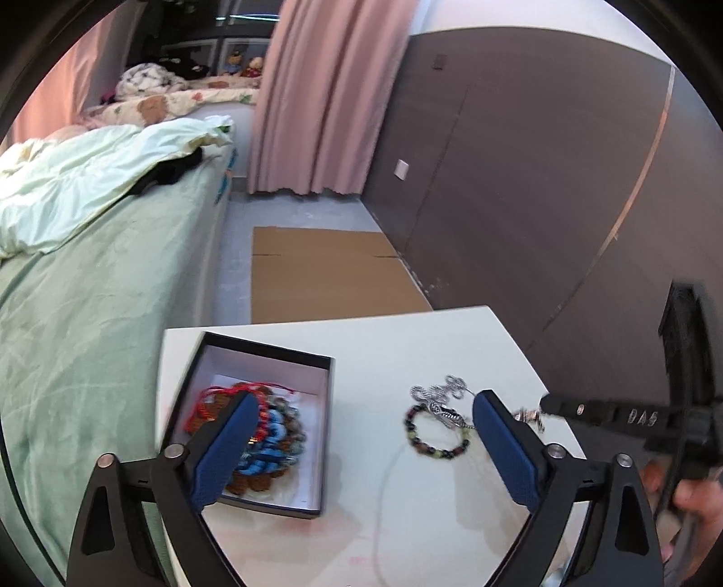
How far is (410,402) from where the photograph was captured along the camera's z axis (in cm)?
26.1

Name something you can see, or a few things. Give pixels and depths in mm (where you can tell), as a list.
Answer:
- black open box (312,436)
- silver chain (438,398)
- dark wall (542,181): 584 mm
- dark beaded bracelet (434,434)

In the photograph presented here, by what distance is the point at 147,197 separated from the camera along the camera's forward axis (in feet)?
1.37

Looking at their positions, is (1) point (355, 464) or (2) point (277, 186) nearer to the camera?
(1) point (355, 464)

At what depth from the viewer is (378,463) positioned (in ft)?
0.69

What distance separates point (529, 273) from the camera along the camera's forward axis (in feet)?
2.20

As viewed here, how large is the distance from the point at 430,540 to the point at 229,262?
3.583 ft

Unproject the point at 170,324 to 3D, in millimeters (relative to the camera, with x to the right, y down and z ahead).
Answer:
(-233, 13, 278)

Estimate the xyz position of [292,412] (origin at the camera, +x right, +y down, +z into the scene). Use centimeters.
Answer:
(-5.3, 7.4, 19.5)

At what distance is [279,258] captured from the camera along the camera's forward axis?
3.591ft

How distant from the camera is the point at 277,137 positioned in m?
1.18

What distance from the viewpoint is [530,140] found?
58.4 cm

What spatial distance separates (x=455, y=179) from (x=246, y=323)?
895mm

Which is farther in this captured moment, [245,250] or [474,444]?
[245,250]

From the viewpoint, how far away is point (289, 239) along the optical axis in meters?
1.21

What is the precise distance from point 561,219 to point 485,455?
0.64 meters

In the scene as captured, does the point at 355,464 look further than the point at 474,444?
No

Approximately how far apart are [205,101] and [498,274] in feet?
5.33
